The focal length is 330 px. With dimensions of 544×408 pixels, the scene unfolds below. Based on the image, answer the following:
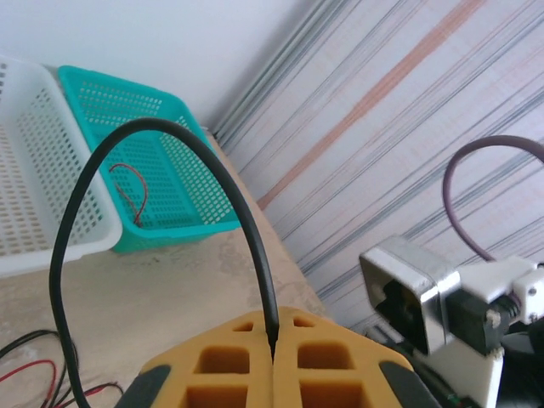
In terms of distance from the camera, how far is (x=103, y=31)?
0.62 metres

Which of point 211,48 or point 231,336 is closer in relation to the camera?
point 231,336

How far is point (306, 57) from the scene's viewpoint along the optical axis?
850mm

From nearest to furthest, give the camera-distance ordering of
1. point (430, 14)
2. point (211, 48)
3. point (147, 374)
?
point (147, 374) → point (430, 14) → point (211, 48)

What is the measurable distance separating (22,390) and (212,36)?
0.74m

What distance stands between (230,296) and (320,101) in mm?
525

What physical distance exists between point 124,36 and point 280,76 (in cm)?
40.2

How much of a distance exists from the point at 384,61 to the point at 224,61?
39.7 centimetres

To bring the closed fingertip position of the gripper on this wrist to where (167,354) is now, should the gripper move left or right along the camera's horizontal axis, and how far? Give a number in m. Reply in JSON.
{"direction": "left", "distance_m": 0.022}

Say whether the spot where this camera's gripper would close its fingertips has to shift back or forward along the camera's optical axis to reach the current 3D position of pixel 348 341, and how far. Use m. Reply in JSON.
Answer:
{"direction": "back", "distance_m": 0.023}

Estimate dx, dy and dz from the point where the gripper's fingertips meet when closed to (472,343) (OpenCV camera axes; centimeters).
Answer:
(8.6, 2.6, 4.5)

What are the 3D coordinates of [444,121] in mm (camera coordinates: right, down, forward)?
(372, -170, 694)

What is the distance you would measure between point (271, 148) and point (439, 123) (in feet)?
1.39

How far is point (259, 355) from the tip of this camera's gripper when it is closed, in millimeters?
28

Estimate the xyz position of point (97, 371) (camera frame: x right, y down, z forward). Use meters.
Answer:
(-0.208, 0.206, 0.397)

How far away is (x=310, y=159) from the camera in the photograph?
866 mm

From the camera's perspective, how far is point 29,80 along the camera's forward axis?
1.648 ft

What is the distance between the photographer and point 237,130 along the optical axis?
3.243 ft

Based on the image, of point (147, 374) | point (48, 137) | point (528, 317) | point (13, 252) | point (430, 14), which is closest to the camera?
point (147, 374)

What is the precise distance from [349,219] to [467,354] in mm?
668

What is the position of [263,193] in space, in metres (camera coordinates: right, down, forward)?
(-0.013, -0.024, 0.953)

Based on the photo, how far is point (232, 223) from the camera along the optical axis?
1.916ft

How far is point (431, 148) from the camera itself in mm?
711

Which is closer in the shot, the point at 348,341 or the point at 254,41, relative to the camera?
the point at 348,341

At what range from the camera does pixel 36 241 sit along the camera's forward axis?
0.44m

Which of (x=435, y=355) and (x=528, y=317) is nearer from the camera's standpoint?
(x=528, y=317)

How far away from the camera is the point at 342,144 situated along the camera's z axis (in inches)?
32.17
